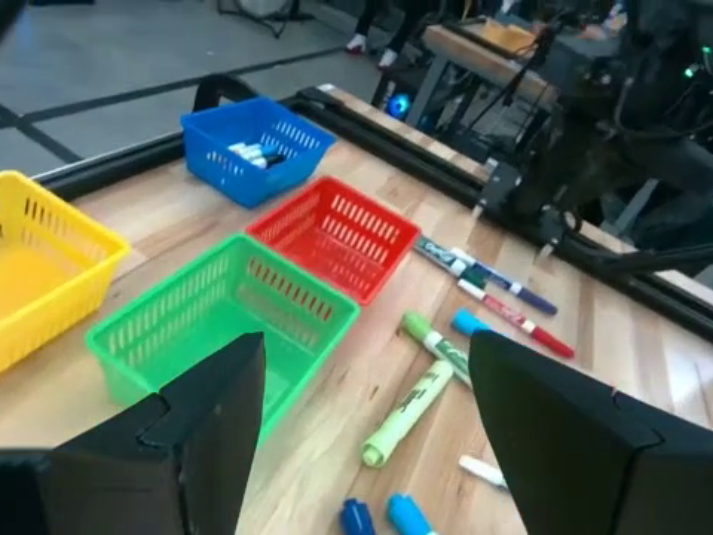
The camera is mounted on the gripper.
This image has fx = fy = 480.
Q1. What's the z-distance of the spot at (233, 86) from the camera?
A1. 62 centimetres

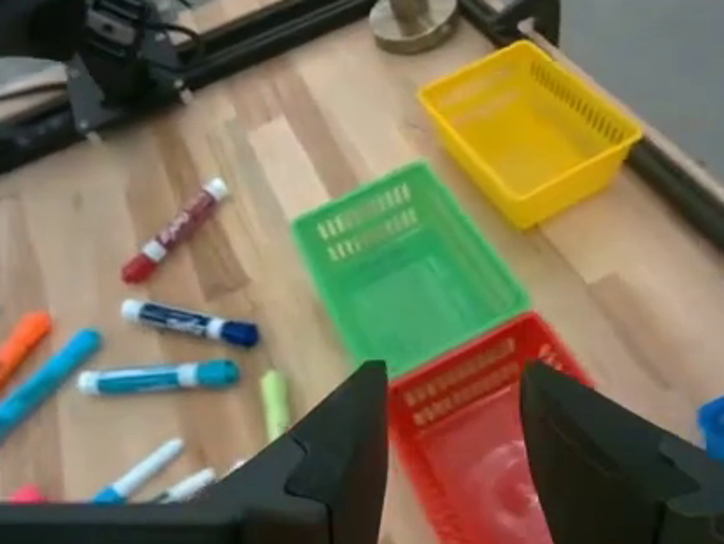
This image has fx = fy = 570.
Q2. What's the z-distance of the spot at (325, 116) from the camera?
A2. 57 centimetres

